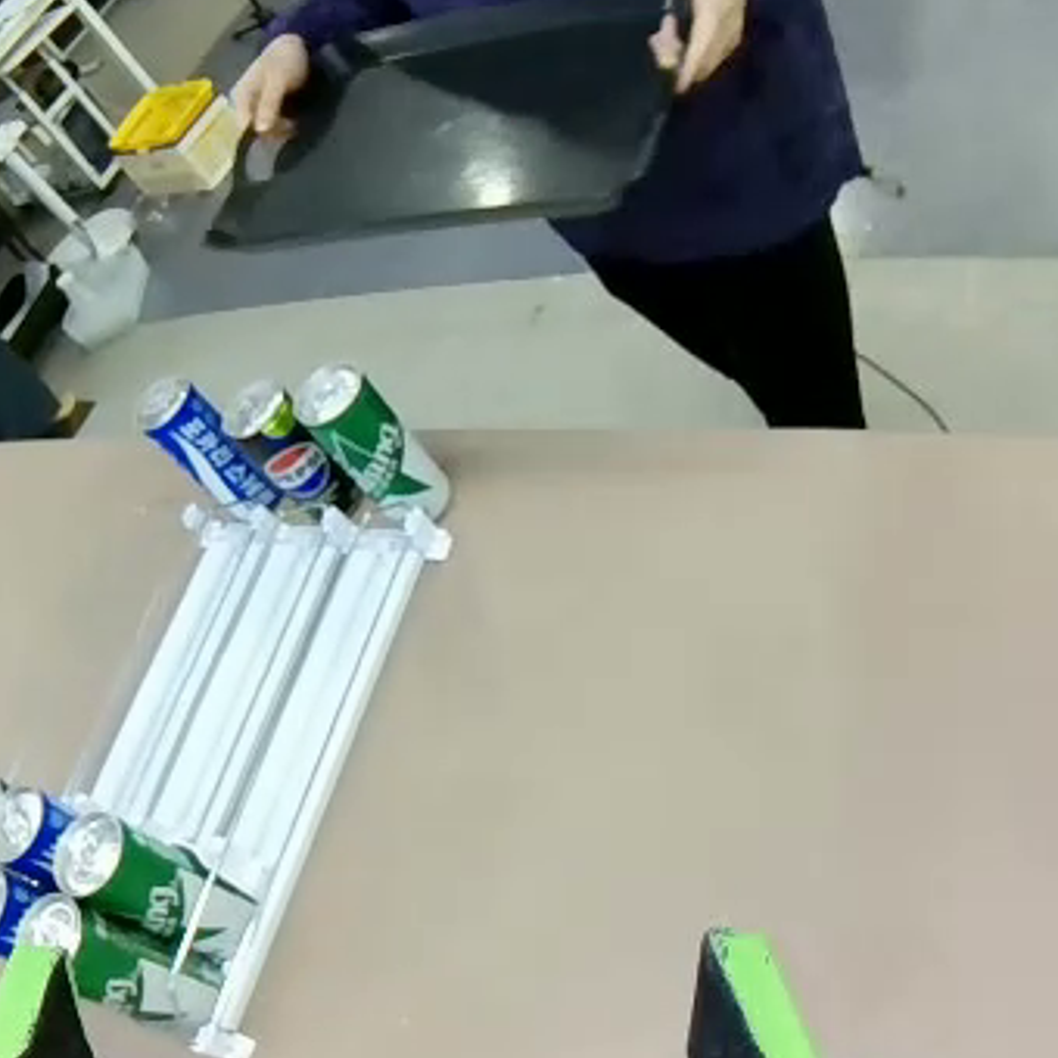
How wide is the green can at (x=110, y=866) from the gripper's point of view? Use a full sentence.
The estimated width of the green can at (x=110, y=866) is 51 mm.
